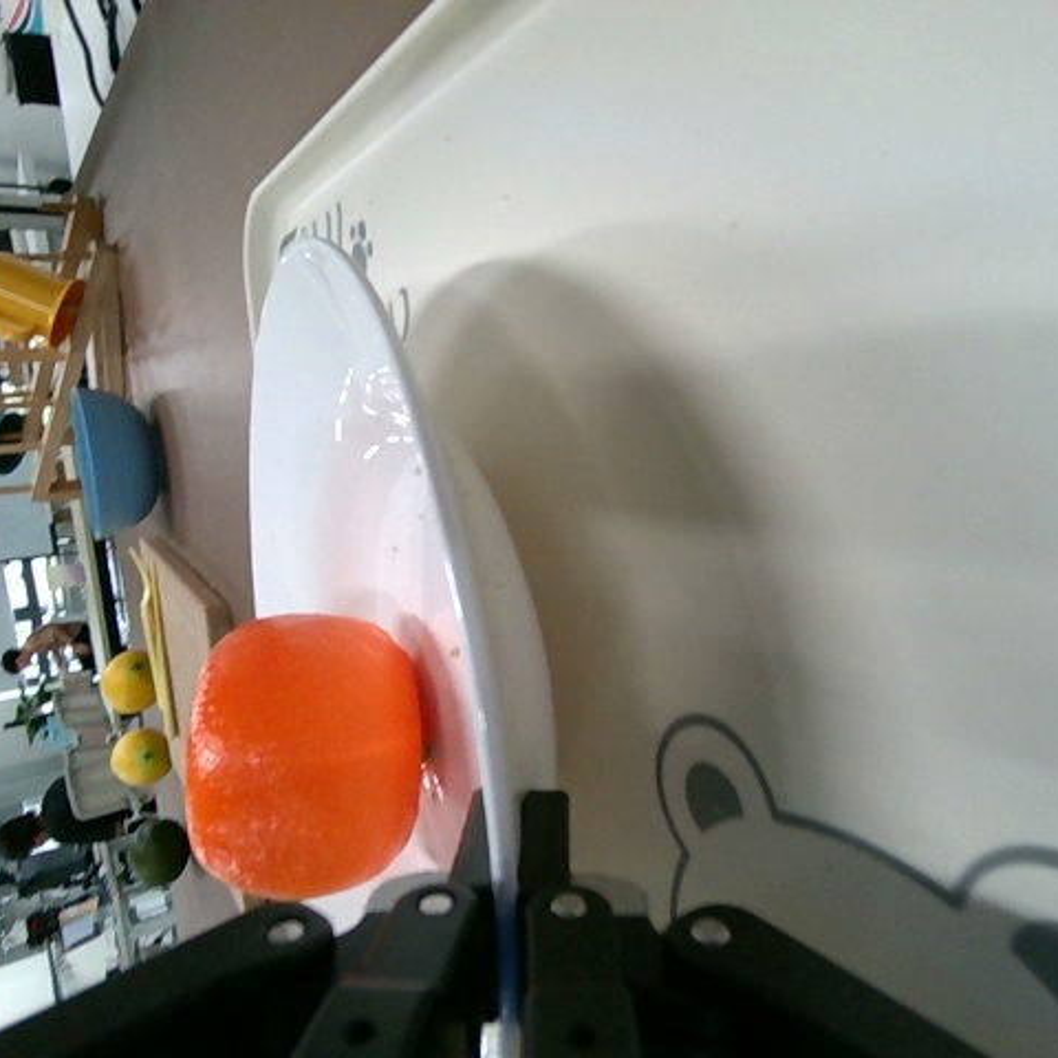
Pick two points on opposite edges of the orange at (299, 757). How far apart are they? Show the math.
Actual span ≈ 5.6 cm
Opposite edges: (186, 757), (422, 757)
Span in pixels = 422 − 186 = 236 px
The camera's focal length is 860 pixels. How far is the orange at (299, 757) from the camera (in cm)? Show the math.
Depth = focal length × actual span ÷ span in pixels = 860 × 5.6 ÷ 236 = 20.4 cm
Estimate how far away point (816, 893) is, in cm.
14.5
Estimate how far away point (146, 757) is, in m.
0.933
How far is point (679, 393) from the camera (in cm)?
15.6
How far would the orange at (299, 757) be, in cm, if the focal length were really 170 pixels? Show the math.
Depth = focal length × actual span ÷ span in pixels = 170 × 5.6 ÷ 236 = 4.0 cm
